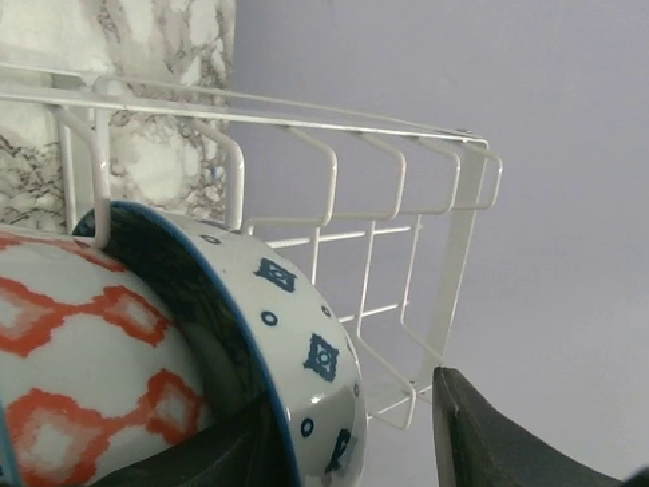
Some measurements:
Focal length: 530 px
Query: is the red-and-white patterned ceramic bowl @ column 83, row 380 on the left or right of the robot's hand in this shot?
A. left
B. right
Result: A.
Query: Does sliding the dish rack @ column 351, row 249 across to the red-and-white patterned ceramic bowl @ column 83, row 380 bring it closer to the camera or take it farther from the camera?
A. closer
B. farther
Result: A.
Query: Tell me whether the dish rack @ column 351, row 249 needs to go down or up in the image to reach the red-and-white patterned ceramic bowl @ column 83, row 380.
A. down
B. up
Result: A.
